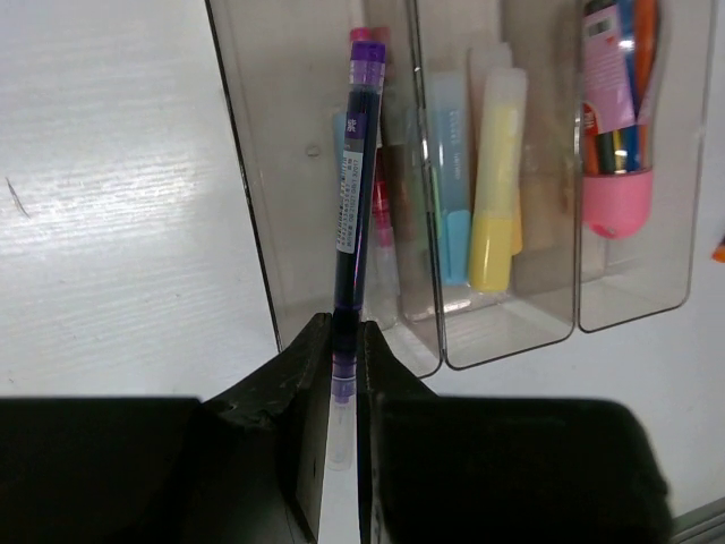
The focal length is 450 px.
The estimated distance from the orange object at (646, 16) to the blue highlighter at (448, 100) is 10 centimeters.
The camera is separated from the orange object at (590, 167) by 26 centimeters.
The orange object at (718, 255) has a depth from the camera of 34 centimeters.
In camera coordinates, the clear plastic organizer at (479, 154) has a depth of 24 centimeters.
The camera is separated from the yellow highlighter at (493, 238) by 24 centimeters.
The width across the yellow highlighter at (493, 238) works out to 2 centimeters.
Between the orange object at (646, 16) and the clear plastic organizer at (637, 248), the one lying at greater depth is the clear plastic organizer.
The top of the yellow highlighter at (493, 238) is 4 centimeters above the tabletop.
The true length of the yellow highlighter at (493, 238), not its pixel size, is 12 centimeters.
